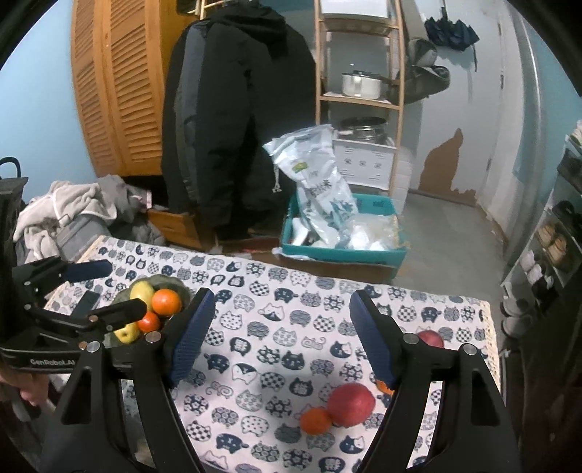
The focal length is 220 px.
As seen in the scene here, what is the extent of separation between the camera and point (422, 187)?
1428 mm

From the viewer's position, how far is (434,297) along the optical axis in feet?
1.251

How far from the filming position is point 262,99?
554mm

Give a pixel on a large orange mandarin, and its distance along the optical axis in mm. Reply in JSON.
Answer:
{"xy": [166, 301], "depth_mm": 387}

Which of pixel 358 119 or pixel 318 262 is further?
pixel 358 119

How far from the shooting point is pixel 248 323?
15.38 inches

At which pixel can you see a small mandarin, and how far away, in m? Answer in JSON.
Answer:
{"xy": [315, 420], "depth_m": 0.230}

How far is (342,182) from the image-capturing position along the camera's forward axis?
690 millimetres

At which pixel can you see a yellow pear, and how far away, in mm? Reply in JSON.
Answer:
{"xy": [142, 291], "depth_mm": 398}

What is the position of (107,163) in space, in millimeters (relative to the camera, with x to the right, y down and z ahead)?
(-934, -386, 891)

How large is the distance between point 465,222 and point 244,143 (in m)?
1.515

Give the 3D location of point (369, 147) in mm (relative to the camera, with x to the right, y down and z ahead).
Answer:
(292, -291, 663)

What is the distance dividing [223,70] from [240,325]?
2.107ft

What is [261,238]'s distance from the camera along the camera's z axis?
0.953 meters

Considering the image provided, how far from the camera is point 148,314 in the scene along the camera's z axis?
378 mm

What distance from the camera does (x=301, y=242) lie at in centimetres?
64.1

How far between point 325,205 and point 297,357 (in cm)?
40.7

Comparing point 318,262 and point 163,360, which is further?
point 318,262

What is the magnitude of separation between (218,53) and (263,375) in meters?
0.784

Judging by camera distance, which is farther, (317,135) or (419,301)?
(317,135)
